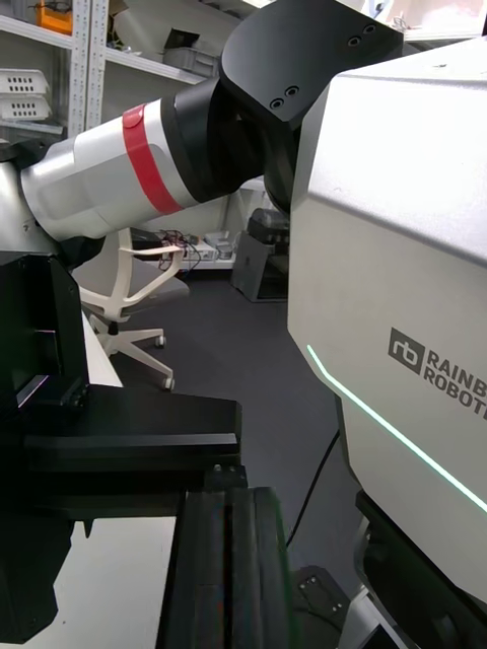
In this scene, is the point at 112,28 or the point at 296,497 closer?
the point at 296,497

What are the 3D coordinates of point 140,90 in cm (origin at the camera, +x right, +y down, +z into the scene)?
(-64.8, -151.4, 256.9)

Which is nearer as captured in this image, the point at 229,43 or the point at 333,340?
the point at 333,340

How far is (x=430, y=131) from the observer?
141 mm

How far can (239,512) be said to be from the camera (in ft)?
0.311

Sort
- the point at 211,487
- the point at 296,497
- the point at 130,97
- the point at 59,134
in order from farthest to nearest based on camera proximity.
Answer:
the point at 130,97
the point at 59,134
the point at 296,497
the point at 211,487

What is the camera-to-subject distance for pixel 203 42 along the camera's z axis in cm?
266.9

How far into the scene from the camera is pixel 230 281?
384.6 cm

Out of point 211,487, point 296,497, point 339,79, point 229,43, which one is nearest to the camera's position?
point 211,487

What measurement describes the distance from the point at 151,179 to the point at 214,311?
9.424 ft

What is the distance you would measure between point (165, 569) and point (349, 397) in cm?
38.0

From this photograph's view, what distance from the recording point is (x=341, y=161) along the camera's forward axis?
0.168 meters

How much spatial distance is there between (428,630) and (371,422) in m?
0.265

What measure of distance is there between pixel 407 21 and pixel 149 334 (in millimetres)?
2545

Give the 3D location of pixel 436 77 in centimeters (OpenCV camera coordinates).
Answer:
(7.2, -9.0, 14.3)

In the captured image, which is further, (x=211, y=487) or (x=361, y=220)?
(x=361, y=220)

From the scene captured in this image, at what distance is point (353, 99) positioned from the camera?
171 millimetres

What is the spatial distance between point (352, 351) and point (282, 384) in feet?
7.451

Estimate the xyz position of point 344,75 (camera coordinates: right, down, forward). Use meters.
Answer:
(0.048, -0.113, 0.180)

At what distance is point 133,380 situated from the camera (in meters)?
2.077

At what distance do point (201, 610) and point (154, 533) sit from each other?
48.7 cm

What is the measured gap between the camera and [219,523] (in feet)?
0.301

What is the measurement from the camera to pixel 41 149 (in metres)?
0.325
